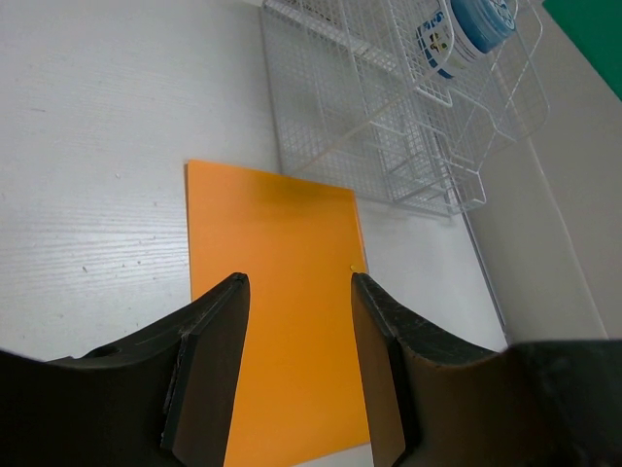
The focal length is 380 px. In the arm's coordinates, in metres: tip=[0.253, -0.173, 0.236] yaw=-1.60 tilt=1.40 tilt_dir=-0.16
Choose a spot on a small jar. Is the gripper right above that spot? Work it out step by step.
Small jar: pixel (482, 23)
Where the gripper would land: (136, 358)
Gap right in the picture ~ 0.178 m
Gap up in the picture ~ 0.280 m
Picture right, in the arm's axes = (cos(yaw), sin(yaw)) = (cos(-1.60), sin(-1.60)) = (-0.029, -1.000)
Picture up, in the arm's axes = (-sin(yaw), cos(yaw)) = (1.000, -0.029)
Move = gap right * picture right + gap up * picture up = 0.178 * (-0.029, -1.000) + 0.280 * (1.000, -0.029) = (0.275, -0.186) m
Goal = tip + move = (0.253, -0.173) + (0.275, -0.186) = (0.528, -0.359) m
Distance to move = sqrt(0.275**2 + (-0.186)**2) = 0.332 m
Lined up (within 0.02 m)? 0.332 >= 0.02, so no
